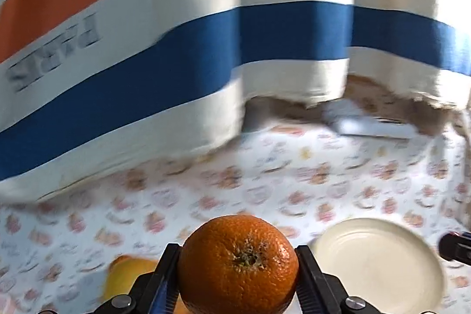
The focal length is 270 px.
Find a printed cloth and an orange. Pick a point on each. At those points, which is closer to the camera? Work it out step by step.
Printed cloth: pixel (70, 36), depth ~ 21.0 cm
Orange: pixel (237, 264), depth ~ 9.0 cm
Depths: 9.0 < 21.0
Closer: orange
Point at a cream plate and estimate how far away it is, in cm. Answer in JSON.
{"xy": [381, 263], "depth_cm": 31.6}
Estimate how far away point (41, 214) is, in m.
0.33
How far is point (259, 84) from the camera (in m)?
0.28
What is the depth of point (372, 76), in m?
0.35
